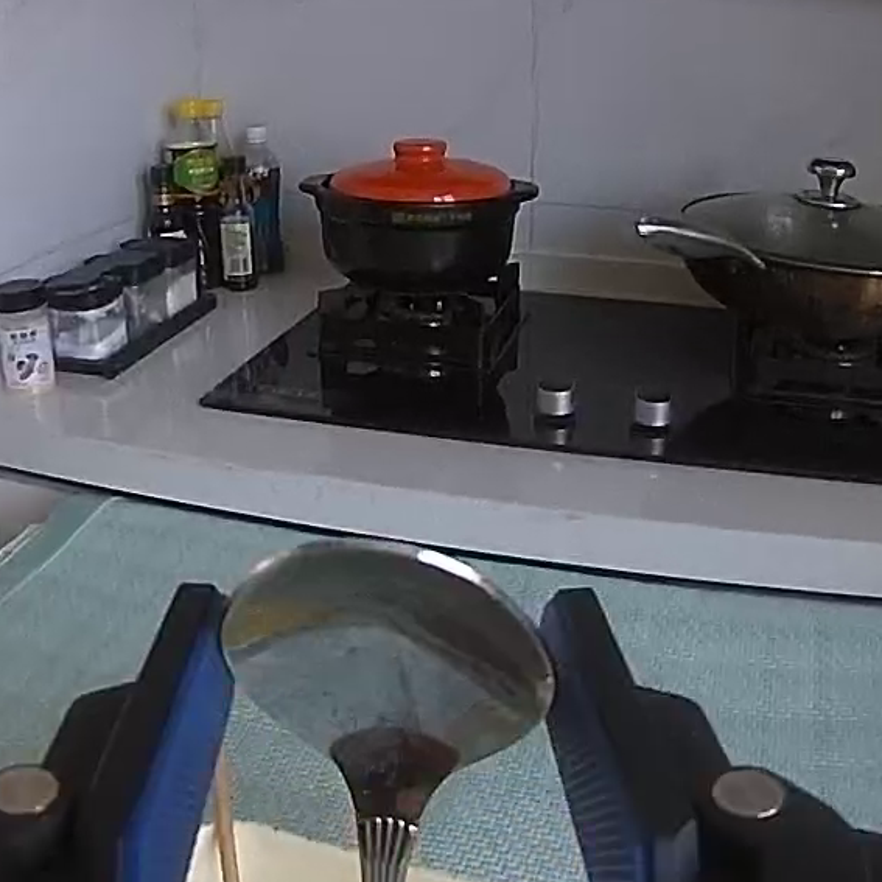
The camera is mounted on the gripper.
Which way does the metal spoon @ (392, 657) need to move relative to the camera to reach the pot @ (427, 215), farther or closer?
farther
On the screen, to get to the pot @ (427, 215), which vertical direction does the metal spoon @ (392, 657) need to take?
up
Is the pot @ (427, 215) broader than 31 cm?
no
